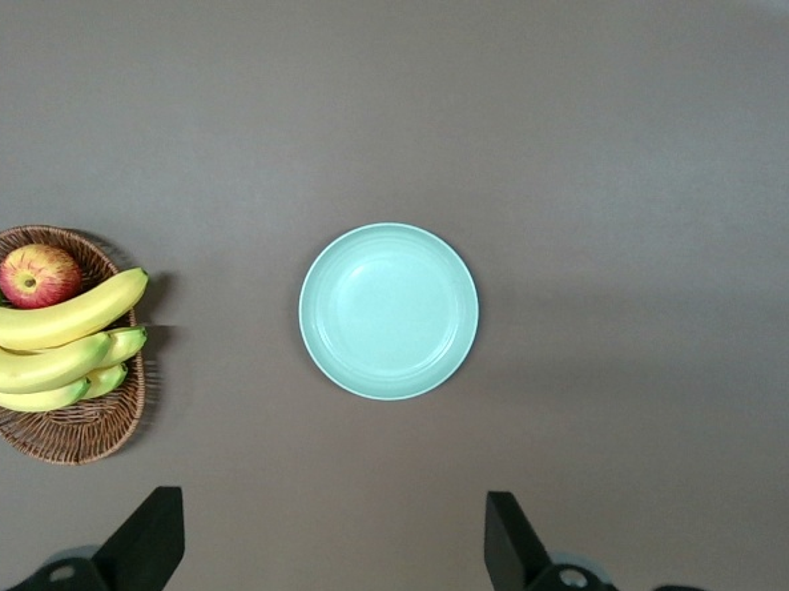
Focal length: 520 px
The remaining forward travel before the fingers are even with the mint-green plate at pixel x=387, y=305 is 43 cm.
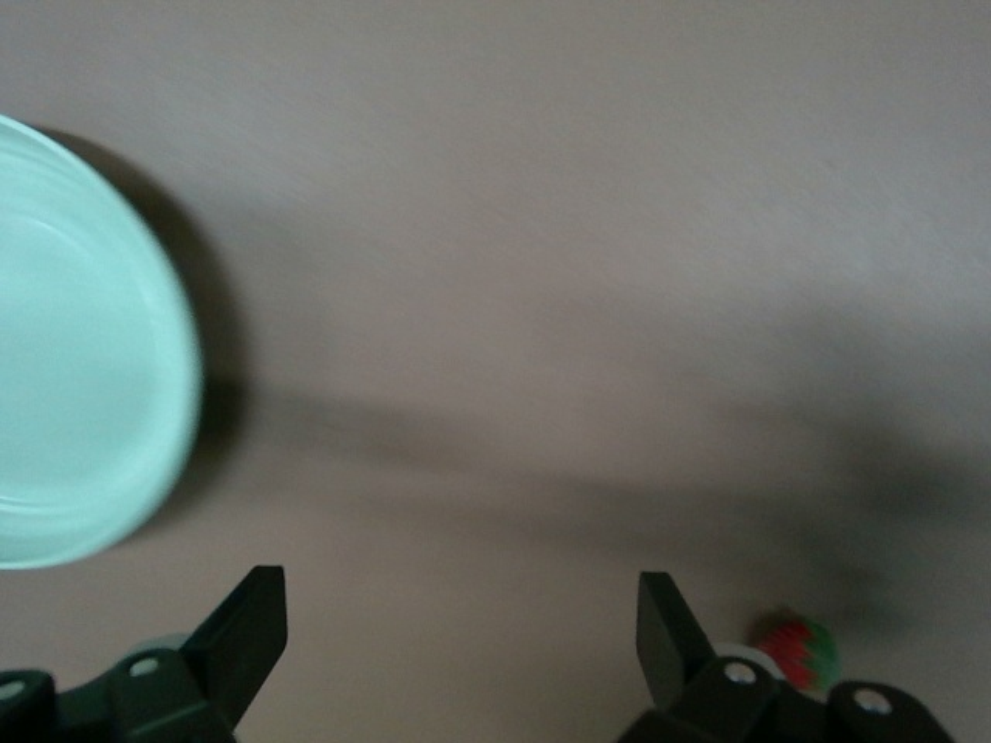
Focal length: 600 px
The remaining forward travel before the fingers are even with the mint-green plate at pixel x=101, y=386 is 11 cm.
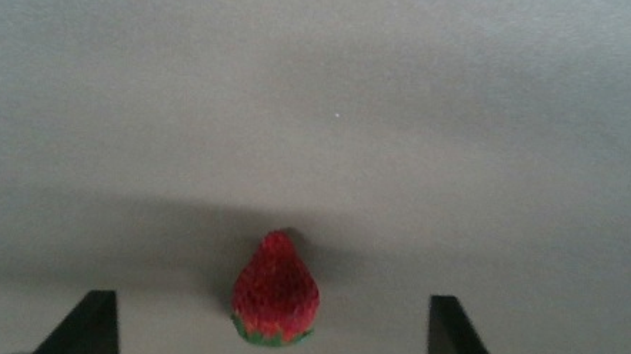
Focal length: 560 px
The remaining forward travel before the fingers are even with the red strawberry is 2 cm.
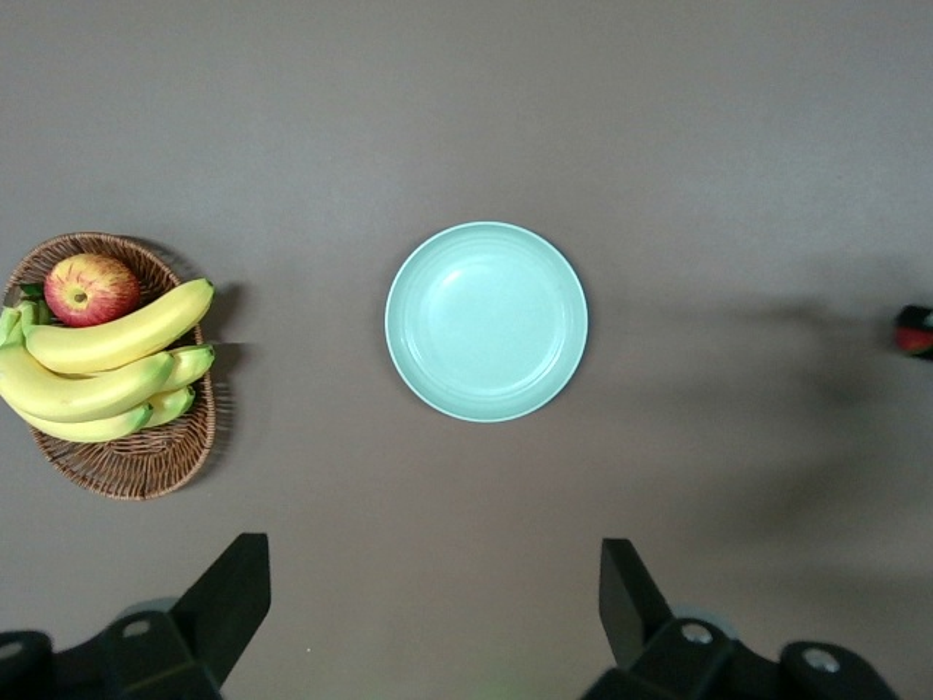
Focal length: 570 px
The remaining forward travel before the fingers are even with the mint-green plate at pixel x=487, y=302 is 42 cm.
